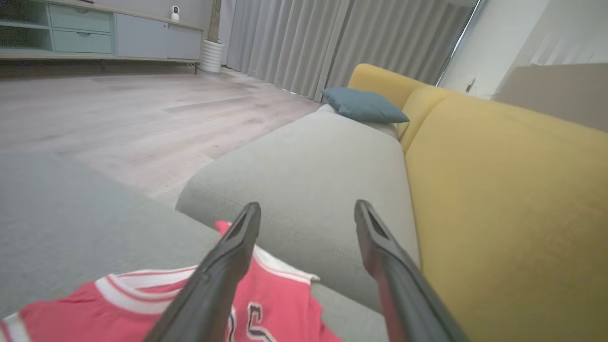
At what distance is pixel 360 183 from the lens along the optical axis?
2.188 ft

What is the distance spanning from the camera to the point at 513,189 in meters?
0.367

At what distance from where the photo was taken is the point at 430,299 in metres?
0.065

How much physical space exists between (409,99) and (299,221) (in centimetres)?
216.2

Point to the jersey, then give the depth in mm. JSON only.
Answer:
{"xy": [284, 288], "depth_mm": 297}

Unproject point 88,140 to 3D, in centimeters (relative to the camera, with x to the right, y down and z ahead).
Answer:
(-103.9, -23.8, 109.1)

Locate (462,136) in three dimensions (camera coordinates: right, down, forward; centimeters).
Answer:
(45.6, -15.3, 66.4)

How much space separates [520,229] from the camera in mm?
324

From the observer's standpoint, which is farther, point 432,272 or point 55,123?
point 55,123

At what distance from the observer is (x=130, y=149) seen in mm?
1126

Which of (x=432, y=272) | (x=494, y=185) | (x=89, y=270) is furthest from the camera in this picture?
(x=432, y=272)

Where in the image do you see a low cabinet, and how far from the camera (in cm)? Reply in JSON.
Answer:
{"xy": [85, 37], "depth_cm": 161.1}

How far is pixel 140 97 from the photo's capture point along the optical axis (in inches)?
66.92

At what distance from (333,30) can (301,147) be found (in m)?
3.096

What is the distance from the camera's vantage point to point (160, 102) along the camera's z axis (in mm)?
1713

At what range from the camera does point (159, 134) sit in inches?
52.22

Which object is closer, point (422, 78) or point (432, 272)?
point (432, 272)

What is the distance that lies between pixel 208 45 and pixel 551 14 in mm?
3119

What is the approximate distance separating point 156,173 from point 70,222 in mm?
827
